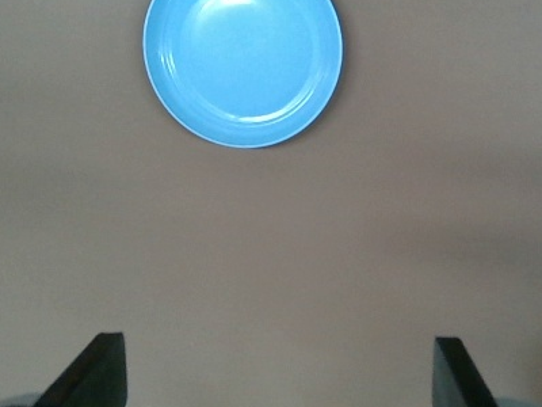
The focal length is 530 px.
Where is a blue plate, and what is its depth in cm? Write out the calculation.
Location: (241, 27)
Edges: (144, 46), (342, 46)
Span in pixels = 342 - 144 = 198 px
Physical span ≈ 19.8 cm
Distance = focal length * physical span / span in pixels = 530 * 19.8 / 198 = 53.0 cm
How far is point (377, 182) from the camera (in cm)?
56.9
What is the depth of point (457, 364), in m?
0.13
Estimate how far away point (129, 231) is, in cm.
59.5
